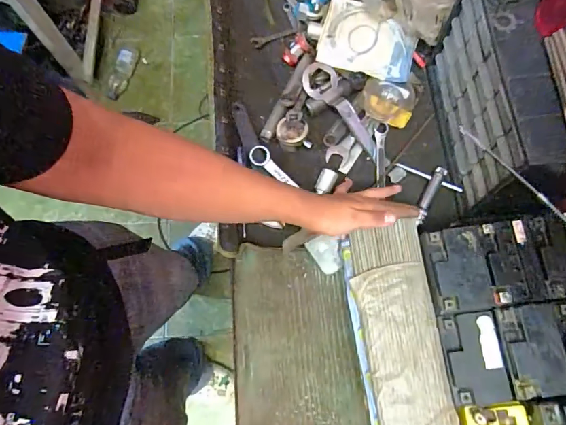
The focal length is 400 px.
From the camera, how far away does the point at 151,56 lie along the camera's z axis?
1674 mm

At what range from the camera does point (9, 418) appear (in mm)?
294

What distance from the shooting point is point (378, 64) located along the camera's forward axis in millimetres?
674

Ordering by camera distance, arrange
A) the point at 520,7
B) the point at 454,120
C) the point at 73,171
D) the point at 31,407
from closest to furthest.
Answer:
the point at 31,407, the point at 73,171, the point at 520,7, the point at 454,120

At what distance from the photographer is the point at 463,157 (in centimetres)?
61.6

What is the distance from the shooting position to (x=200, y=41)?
1.663 meters

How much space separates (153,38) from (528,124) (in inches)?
63.25

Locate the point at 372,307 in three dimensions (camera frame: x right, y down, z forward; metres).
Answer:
(0.119, 0.126, 0.523)

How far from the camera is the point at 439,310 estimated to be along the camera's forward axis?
514 mm

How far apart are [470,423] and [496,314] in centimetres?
13.7

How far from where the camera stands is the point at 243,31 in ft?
2.444

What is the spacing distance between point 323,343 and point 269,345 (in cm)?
8.0

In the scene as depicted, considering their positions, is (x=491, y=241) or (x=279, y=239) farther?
(x=279, y=239)

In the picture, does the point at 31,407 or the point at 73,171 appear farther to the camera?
the point at 73,171

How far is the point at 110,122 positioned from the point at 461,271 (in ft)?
1.455

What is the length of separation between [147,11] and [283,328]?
1.745m

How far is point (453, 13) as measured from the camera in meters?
0.587

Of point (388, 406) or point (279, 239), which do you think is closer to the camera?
point (388, 406)

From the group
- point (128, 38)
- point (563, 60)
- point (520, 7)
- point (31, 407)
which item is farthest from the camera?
point (128, 38)

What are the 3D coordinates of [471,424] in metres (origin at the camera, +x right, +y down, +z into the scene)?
(0.232, 0.260, 0.476)

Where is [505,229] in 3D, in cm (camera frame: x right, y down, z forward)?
(29.5, 2.3, 51.7)

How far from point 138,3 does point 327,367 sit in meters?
1.711

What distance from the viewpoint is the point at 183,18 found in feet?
5.861
